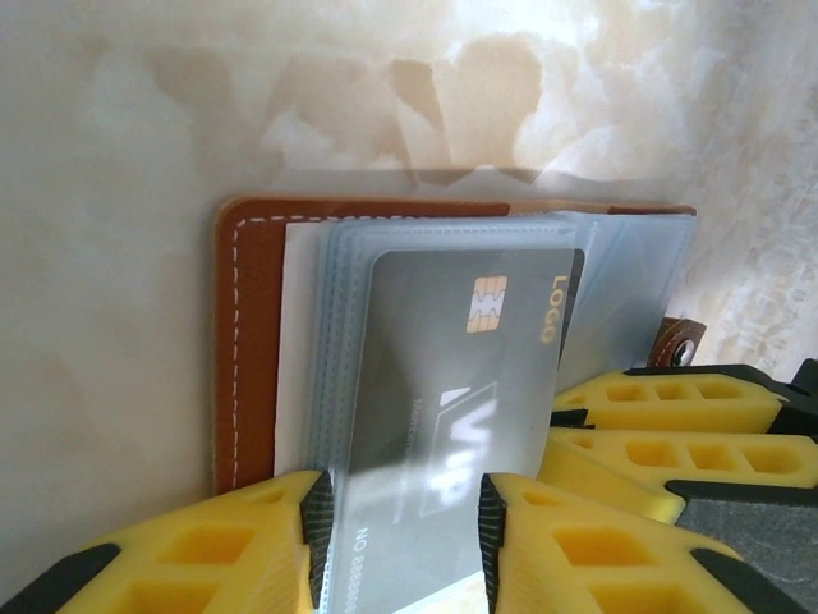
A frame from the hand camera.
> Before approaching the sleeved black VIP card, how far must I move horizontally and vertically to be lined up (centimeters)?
1.2 centimeters to the right; 2.7 centimeters up.
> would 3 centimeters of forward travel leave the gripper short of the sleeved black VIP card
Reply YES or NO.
NO.
